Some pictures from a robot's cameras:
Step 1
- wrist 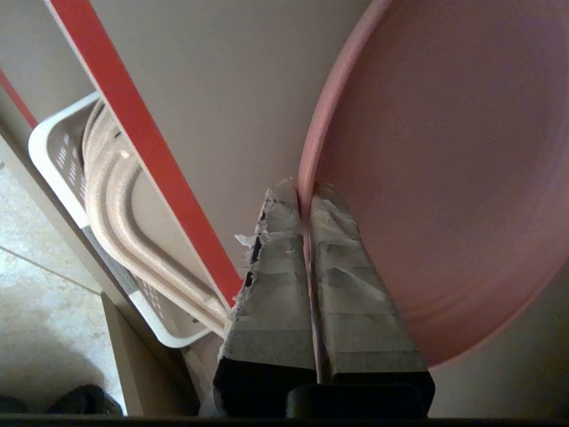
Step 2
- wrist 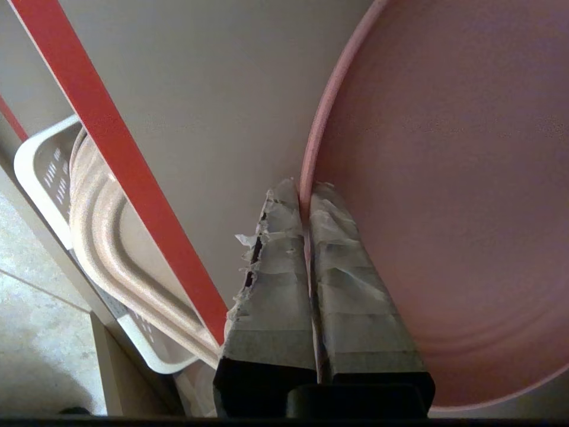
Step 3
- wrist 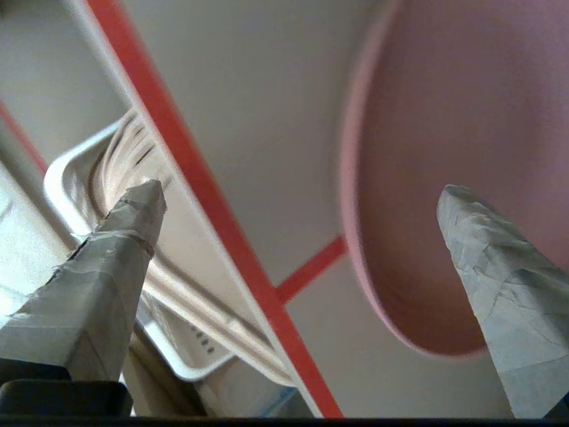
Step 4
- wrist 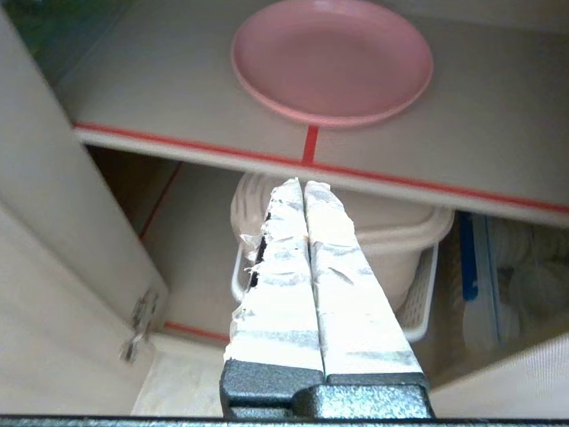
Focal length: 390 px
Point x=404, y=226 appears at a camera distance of 414 millimeters.
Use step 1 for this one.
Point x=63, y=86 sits 448 millimeters from the camera.
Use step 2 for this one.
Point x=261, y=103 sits 121 millimeters from the camera.
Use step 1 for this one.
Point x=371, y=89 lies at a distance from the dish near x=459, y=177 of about 77 millimeters.
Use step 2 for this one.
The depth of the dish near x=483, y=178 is 164 millimeters.
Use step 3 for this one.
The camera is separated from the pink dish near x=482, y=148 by 205 millimeters.
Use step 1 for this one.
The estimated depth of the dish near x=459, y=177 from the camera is 196 millimeters.
